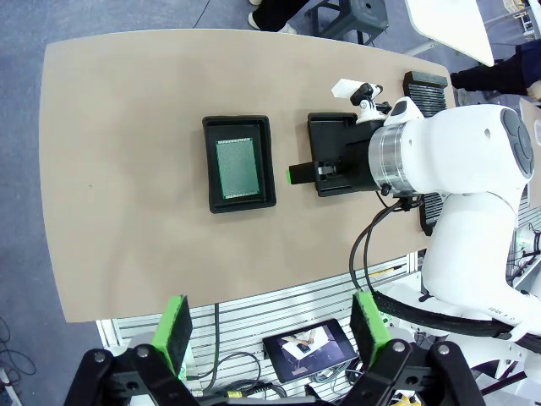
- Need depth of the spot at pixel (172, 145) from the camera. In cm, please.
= 57.6
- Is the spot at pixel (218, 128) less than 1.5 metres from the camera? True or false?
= true
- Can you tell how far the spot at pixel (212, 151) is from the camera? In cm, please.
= 60.5
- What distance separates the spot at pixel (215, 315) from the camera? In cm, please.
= 72.8
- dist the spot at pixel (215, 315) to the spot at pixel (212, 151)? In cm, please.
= 40.7
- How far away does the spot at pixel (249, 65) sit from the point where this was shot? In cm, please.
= 62.4
